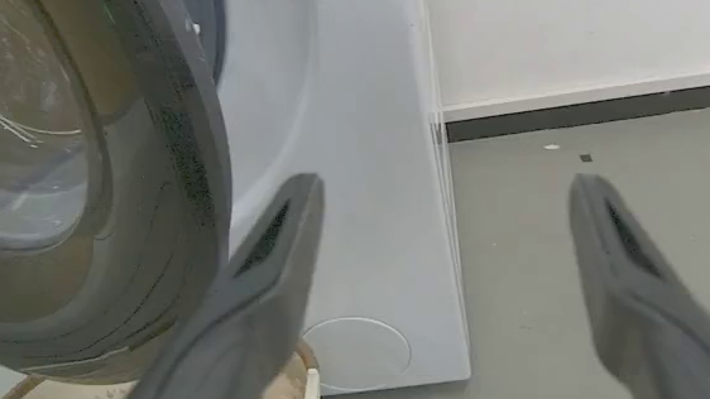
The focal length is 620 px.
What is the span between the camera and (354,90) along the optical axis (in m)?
0.450

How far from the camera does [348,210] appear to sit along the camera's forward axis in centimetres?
51.7

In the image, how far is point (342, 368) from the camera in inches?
24.97

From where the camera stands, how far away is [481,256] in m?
0.822

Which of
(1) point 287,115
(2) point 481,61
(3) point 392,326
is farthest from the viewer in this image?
(2) point 481,61

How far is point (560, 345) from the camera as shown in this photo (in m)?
0.683

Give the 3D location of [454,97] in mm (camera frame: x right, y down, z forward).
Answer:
(162, -166, 995)

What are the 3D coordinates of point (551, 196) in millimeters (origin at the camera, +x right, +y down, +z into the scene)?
(290, -3, 889)

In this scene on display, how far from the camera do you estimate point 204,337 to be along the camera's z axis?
79 millimetres

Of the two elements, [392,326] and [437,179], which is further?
[392,326]

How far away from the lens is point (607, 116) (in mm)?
990

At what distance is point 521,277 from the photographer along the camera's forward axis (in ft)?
2.549

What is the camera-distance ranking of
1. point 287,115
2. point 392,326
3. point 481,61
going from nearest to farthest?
1. point 287,115
2. point 392,326
3. point 481,61

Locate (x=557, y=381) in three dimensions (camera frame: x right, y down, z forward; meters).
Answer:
(0.215, 0.195, 0.648)

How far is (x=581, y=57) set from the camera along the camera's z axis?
0.937 metres

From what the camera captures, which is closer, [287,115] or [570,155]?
[287,115]

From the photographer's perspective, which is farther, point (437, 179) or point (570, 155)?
point (570, 155)

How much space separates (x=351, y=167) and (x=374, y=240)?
77mm

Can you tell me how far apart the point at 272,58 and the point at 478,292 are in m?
0.439

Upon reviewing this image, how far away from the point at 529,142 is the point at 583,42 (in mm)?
188

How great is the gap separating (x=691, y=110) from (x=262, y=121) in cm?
81.8

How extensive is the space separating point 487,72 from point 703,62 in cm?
35.3

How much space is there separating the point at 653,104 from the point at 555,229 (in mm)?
326
